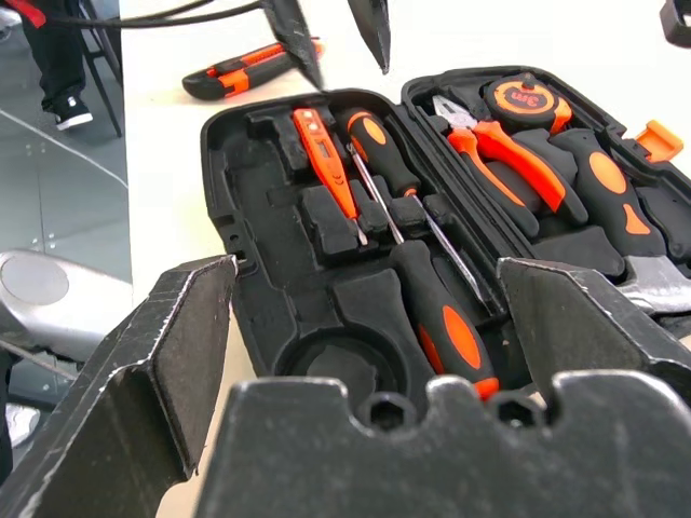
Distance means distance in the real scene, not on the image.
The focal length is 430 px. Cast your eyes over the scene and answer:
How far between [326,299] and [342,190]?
7.6cm

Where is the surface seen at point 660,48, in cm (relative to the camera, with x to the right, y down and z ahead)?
(34.8, -22.6, 46.0)

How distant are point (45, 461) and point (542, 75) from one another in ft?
1.299

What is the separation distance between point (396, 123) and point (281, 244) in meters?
0.127

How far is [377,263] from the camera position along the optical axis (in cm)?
23.9

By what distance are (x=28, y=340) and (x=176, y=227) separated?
0.215 m

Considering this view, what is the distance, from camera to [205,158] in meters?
0.265

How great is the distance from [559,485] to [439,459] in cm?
1.1

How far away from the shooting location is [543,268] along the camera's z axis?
8.3cm

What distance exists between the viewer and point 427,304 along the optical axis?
209 millimetres

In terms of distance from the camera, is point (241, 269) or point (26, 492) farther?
point (241, 269)

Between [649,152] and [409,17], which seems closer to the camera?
[649,152]

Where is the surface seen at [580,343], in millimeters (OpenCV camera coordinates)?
(40, 15, 70)

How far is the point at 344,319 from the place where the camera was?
205mm

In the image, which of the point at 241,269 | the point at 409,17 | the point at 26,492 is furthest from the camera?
the point at 409,17

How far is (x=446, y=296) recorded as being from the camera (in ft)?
0.691

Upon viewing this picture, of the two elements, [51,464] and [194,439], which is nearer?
[51,464]

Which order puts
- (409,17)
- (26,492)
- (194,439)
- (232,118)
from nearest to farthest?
(26,492)
(194,439)
(232,118)
(409,17)

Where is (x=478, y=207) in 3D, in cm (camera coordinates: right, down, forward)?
(8.1, -2.8, 25.0)

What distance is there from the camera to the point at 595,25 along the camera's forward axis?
1.609ft

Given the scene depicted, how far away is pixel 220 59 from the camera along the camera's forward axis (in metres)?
0.402

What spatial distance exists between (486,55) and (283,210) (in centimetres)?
30.1

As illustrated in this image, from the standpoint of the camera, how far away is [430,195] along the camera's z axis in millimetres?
261
